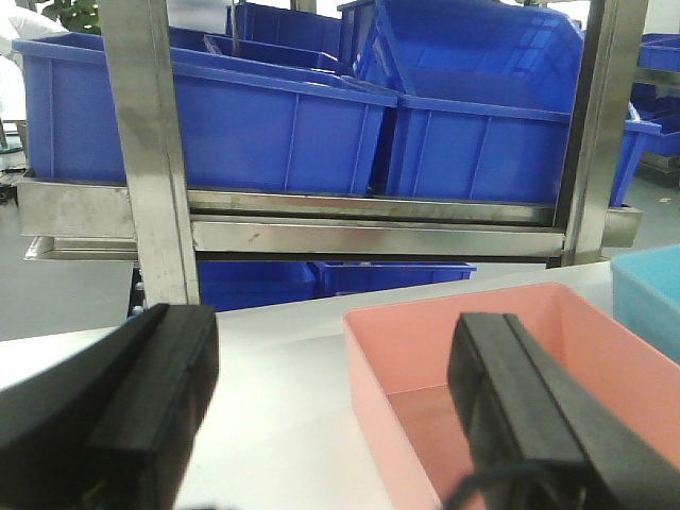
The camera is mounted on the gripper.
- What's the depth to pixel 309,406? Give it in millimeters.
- 524 millimeters.
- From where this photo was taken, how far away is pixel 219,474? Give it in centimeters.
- 46.6 centimeters.
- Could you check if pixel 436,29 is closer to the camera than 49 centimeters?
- No.
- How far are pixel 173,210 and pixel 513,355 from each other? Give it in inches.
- 21.6 inches.
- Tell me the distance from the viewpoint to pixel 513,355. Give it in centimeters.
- 9.6 centimeters.
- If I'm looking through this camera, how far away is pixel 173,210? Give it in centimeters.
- 60.0 centimeters.
